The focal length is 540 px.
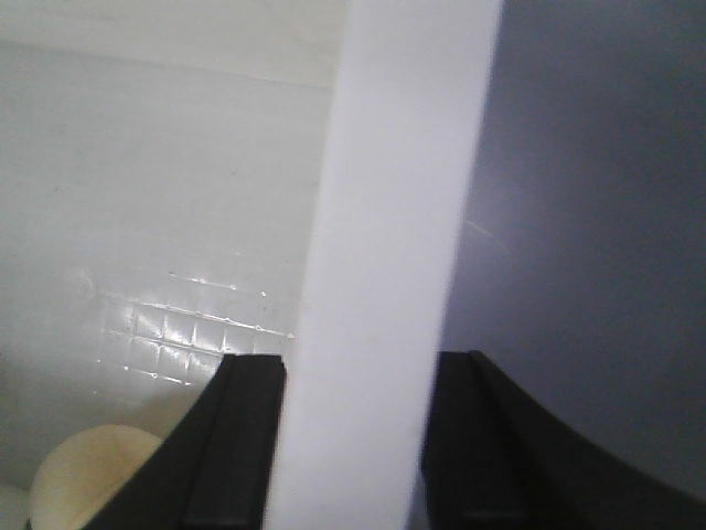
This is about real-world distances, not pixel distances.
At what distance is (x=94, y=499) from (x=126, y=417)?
0.222 ft

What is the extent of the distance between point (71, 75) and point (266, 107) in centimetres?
11.0

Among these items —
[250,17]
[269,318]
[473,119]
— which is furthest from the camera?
[269,318]

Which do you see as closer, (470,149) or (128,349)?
(470,149)

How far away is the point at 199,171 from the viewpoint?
11.37 inches

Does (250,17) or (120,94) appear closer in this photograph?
(250,17)

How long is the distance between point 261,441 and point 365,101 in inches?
2.14

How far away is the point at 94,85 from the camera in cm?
29.5

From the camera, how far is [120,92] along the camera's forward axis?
29.3 centimetres

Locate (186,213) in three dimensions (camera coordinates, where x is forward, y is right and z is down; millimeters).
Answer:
(292, -88, -18)

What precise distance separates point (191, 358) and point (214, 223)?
0.243ft

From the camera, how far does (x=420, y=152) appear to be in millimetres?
76

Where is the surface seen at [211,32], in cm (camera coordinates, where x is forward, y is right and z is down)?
(22.7, -5.8, -8.9)

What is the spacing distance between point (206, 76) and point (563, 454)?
0.853 ft

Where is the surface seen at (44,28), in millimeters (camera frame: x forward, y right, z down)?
(254, -142, -101)

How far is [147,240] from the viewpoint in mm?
297

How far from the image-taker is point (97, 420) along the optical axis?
0.301m

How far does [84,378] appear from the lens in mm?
304

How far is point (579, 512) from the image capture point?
0.065 m

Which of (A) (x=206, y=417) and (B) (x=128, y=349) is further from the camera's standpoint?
(B) (x=128, y=349)

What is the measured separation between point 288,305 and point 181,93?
125mm

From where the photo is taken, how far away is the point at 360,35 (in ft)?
0.246

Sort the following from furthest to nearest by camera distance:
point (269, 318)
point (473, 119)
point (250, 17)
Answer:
1. point (269, 318)
2. point (250, 17)
3. point (473, 119)
